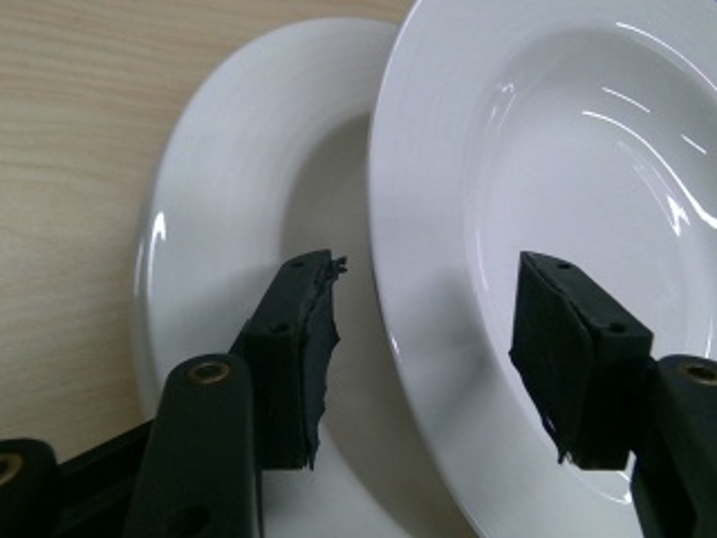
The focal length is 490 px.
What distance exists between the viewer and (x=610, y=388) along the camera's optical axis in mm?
71

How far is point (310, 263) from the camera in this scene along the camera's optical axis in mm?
99

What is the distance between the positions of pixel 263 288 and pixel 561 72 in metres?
0.134

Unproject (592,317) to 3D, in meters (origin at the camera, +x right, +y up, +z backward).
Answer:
(0.036, -0.007, -0.073)

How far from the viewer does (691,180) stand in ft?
0.623

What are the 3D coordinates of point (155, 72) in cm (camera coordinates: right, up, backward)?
(-6.8, 6.6, -16.6)

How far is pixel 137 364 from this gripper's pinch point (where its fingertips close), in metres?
0.069

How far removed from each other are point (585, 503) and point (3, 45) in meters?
0.193

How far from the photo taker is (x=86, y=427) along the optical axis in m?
0.113

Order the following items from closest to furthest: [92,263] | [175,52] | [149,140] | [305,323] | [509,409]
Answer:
1. [305,323]
2. [509,409]
3. [92,263]
4. [149,140]
5. [175,52]

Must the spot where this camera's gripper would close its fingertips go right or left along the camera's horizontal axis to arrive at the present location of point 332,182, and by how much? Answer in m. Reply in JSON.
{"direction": "left", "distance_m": 0.023}

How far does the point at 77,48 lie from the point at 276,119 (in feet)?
0.255

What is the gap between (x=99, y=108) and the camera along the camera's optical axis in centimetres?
15.0

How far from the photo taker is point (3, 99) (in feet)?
0.447

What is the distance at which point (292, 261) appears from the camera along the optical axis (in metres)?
0.111

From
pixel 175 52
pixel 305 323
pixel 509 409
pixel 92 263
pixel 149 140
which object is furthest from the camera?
pixel 175 52

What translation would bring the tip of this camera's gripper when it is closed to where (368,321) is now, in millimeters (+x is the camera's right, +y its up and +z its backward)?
(-13, -8, -28)

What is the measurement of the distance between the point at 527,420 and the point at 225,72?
0.108 meters

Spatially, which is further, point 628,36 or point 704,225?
point 704,225

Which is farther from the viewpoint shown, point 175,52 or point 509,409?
point 175,52

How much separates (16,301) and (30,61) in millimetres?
75

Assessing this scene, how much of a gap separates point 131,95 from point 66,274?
0.213 ft

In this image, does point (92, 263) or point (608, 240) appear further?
point (608, 240)

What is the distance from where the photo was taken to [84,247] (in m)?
0.130

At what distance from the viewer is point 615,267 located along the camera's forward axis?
0.587 feet

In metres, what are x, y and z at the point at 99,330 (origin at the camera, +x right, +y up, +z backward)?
(-0.064, -0.015, -0.123)

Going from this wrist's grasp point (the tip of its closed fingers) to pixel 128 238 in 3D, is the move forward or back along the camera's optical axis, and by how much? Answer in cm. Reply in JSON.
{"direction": "forward", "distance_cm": 2.4}
